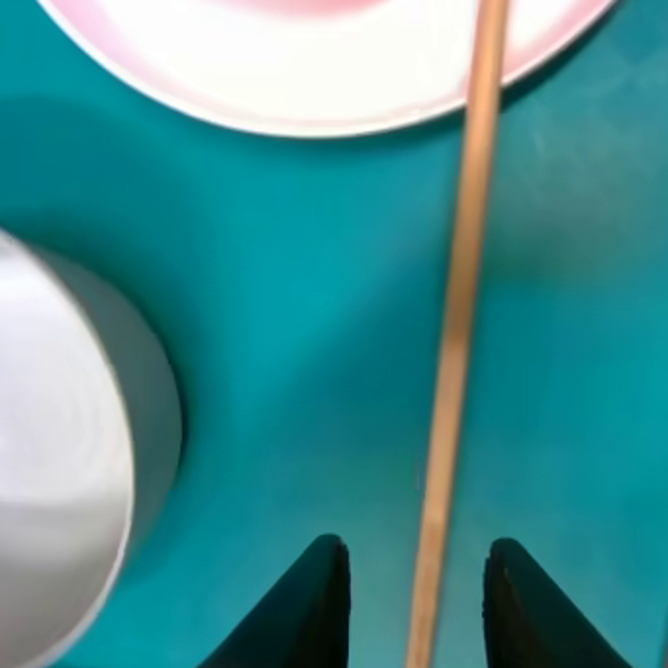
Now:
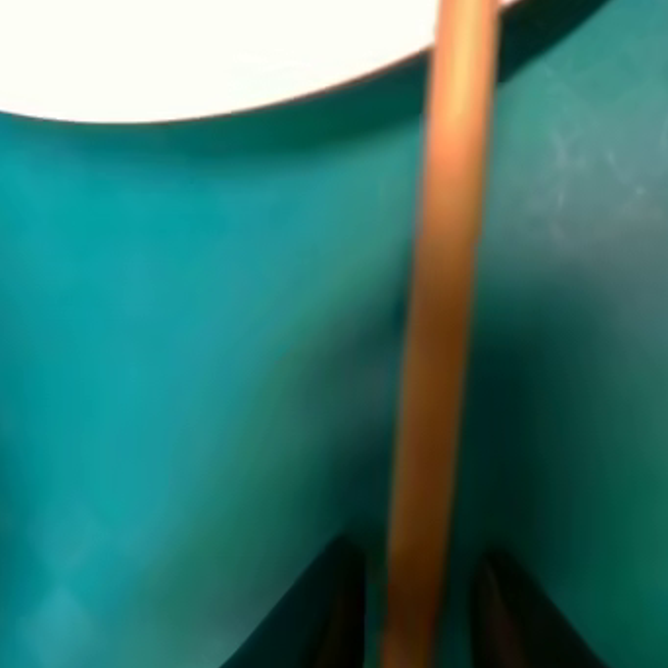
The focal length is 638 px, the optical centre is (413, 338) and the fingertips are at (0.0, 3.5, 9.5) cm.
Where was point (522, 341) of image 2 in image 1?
[515, 262]
